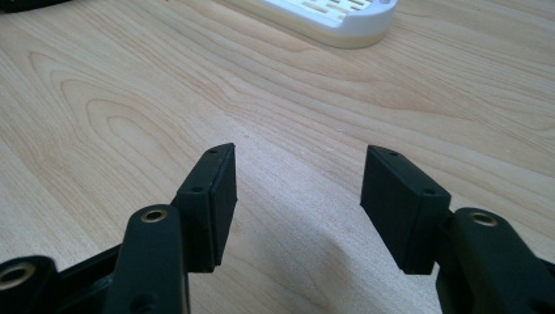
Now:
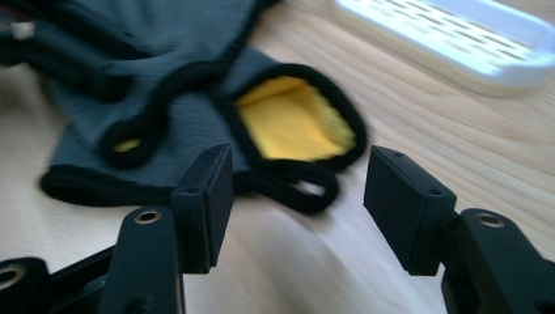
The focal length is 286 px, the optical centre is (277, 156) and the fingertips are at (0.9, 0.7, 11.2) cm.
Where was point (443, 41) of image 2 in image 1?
[301, 3]
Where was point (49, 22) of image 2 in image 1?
out of view
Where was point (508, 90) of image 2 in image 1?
[356, 41]
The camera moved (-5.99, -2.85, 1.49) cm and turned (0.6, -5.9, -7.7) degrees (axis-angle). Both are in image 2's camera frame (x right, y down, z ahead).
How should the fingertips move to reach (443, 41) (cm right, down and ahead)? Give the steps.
Same point in image 1: (301, 3)
Lens distortion: small
With the camera's turn undone = (301, 3) rotated by (-0.6, 5.9, 7.7) degrees = (351, 11)
Shift in x = 351 - 443 = -92 px
Pixels from centre = 351 - 277 = 74 px
Depth = (focal length * move right - pixels from centre * move ahead) / shift = (286 * (-5.99) - 74 * 1.49) / (-92) = (-1713.14 - 110.26) / (-92) = -1823.4 / (-92) = 19.8 cm
Right of the camera ~ 11.6 cm
Down from the camera ~ -8.1 cm
From the fingertips = (right, down, depth) - fingertips = (11.6, -8.1, 19.8) - (0.9, 0.7, 11.2) = (10.7, -8.8, 8.6) cm
Between the fingers? no
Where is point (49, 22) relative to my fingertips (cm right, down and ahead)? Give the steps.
Same point in image 1: out of view, so can't triangulate
Estimated depth ~ 13.9 cm
Right of the camera = (x - centre x) * depth / focal length = (49 - 277) * 13.9 / 286 = -11.1 cm
Down from the camera = (y - centre y) * depth / focal length = (22 - 156) * 13.9 / 286 = -6.5 cm
From the fingertips = (right, down, depth) - fingertips = (-11.1, -6.5, 13.9) - (0.9, 0.7, 11.2) = (-12.0, -7.2, 2.7) cm
Between the fingers? no
